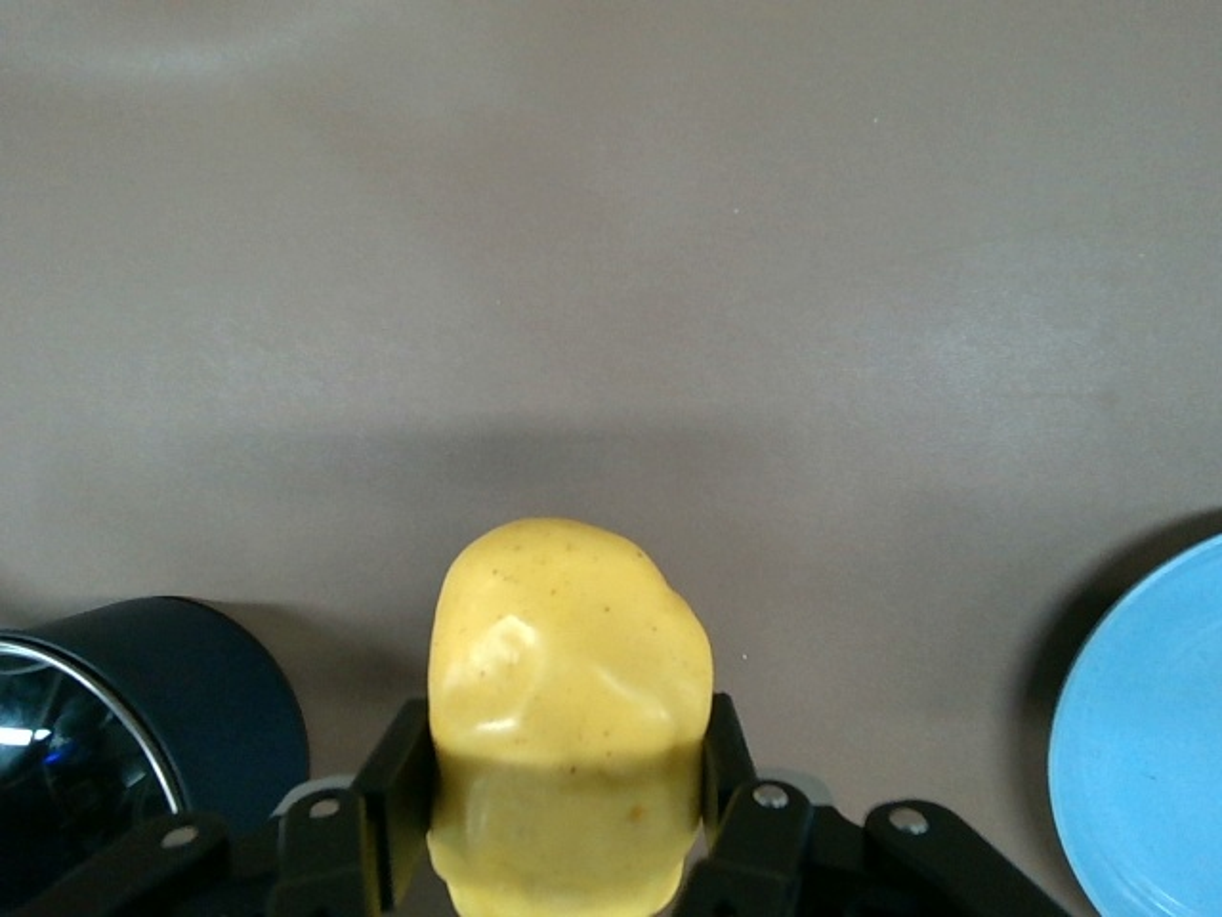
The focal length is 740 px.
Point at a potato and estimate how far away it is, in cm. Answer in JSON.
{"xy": [569, 698], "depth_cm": 12.8}
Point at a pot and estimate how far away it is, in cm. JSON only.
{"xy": [172, 709], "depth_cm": 30.0}
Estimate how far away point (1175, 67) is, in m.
0.276
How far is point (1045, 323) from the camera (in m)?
0.290
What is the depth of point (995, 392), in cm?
29.5
